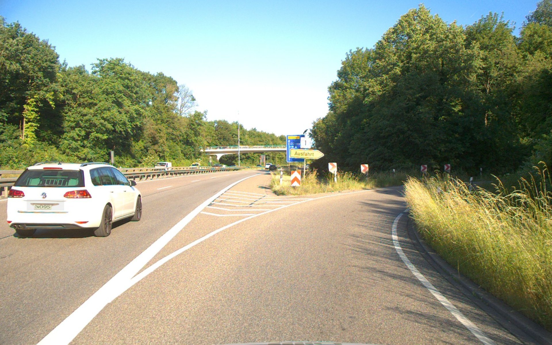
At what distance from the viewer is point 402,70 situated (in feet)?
155

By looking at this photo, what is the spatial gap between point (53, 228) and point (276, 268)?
3.57 meters

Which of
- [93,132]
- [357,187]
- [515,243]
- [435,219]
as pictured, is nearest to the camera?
[515,243]

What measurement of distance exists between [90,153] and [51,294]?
238 feet

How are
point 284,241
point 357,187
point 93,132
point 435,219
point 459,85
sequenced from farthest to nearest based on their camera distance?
point 93,132 → point 459,85 → point 357,187 → point 284,241 → point 435,219

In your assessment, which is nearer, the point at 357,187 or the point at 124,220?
the point at 124,220

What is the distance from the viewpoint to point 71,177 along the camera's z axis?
812 centimetres

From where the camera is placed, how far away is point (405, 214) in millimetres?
16999

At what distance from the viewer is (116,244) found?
8.85 metres

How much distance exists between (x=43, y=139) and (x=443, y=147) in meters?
56.5

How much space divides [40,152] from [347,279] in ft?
209

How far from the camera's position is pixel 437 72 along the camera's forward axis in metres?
47.9

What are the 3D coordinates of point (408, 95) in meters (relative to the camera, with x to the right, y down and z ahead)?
(12.25, -6.76, 44.26)

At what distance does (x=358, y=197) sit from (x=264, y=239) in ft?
48.7

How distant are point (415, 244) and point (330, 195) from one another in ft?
47.3

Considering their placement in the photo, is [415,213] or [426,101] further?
[426,101]

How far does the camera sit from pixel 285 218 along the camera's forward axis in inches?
551

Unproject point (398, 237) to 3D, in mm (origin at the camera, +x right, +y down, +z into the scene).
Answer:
(2823, 1534, 11114)

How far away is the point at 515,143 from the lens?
48.3 meters

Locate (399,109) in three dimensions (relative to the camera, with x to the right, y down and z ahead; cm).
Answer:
(1138, -544, 4436)

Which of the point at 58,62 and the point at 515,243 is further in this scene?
the point at 58,62

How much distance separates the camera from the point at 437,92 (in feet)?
149

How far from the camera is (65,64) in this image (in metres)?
70.8
